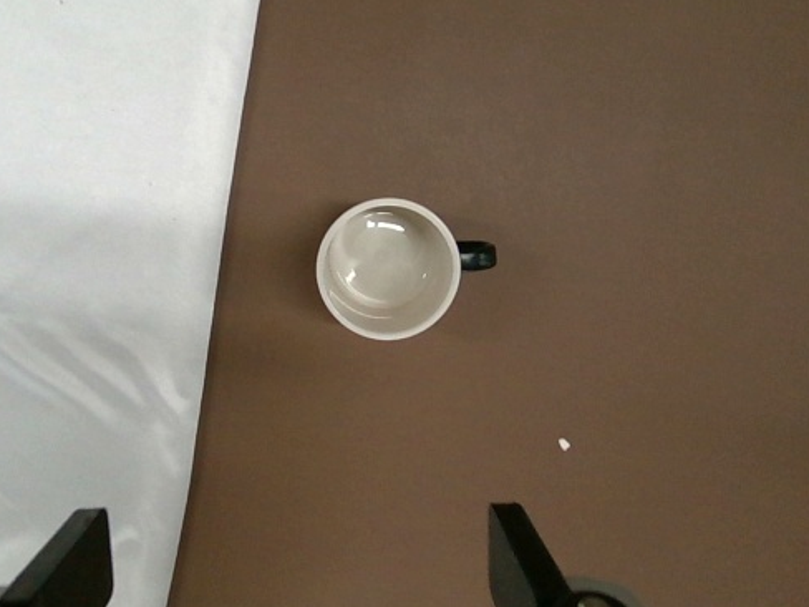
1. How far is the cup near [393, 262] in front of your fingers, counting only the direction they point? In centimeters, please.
34.8 cm
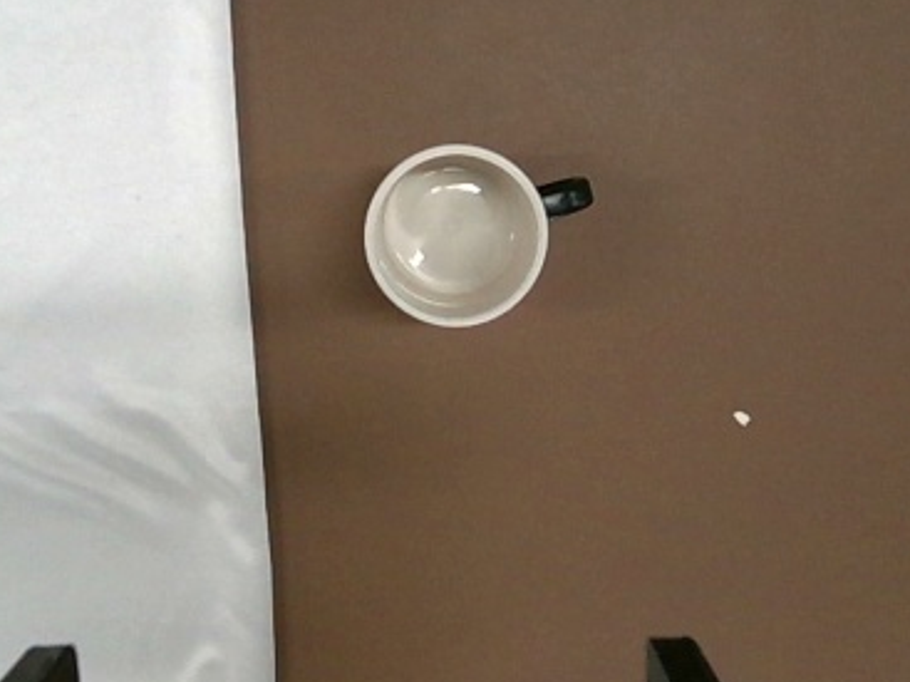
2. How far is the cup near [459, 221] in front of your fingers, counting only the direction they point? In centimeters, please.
42.6 cm
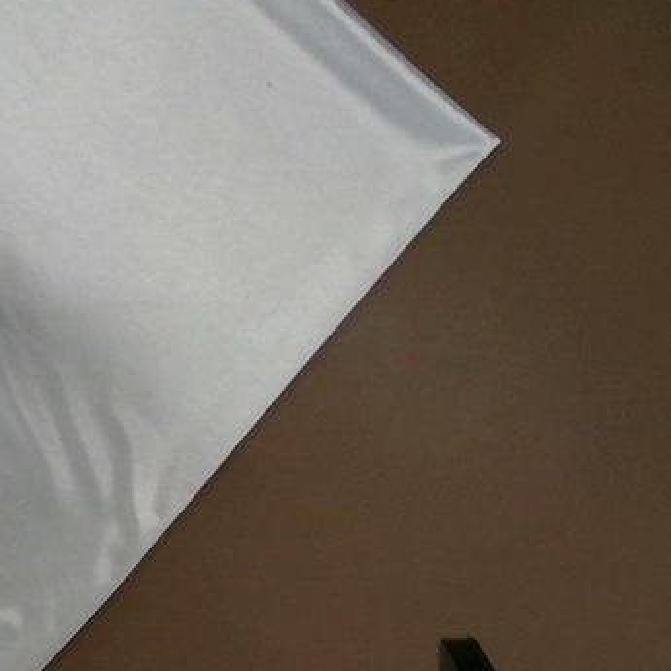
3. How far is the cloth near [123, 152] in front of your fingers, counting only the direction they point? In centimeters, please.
39.0 cm
